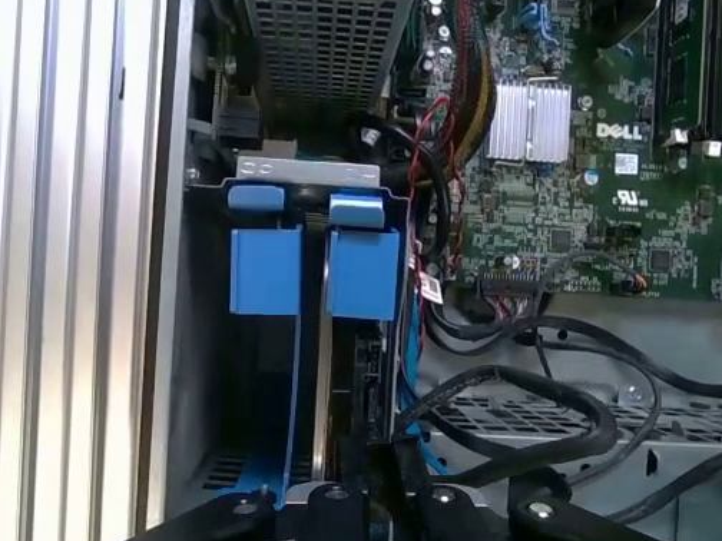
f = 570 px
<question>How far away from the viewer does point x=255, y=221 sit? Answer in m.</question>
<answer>~0.178 metres</answer>
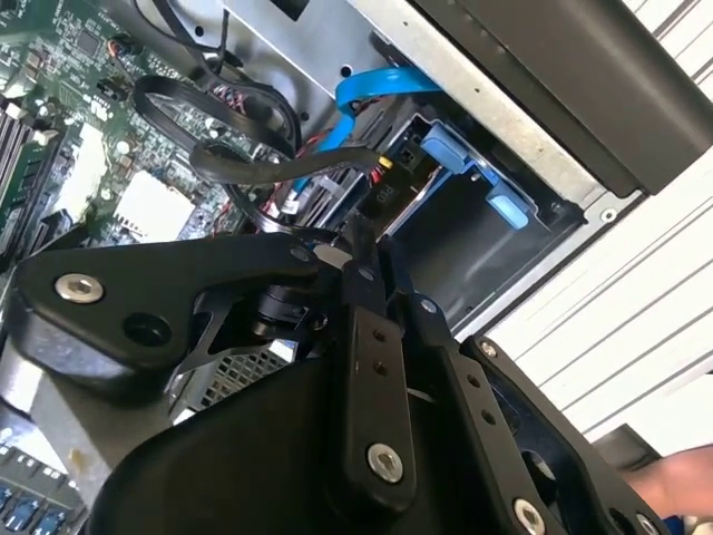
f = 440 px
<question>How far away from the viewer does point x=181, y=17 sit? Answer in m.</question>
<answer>~0.272 metres</answer>
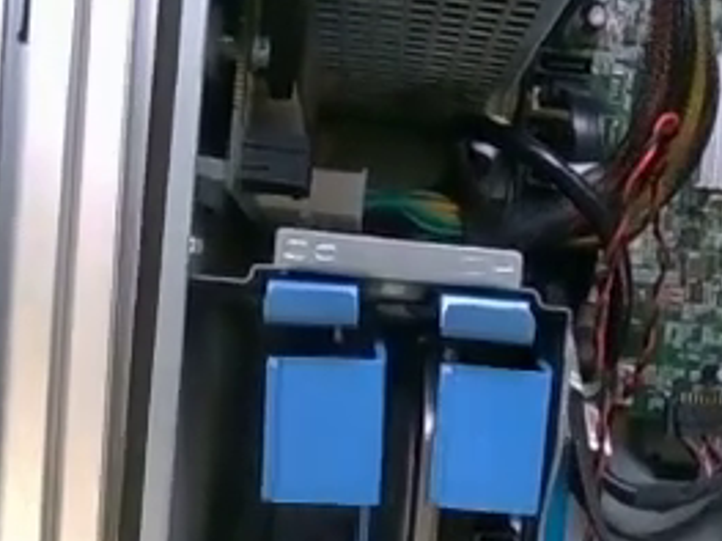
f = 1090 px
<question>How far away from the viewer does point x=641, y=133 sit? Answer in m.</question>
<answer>~0.270 metres</answer>
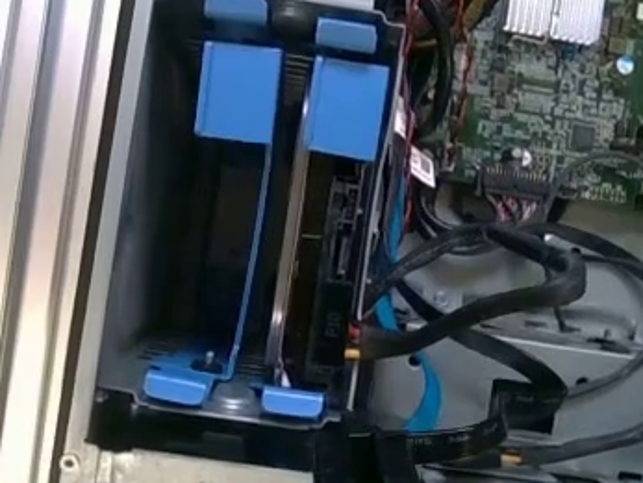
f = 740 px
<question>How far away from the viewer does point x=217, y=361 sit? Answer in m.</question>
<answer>~0.231 metres</answer>
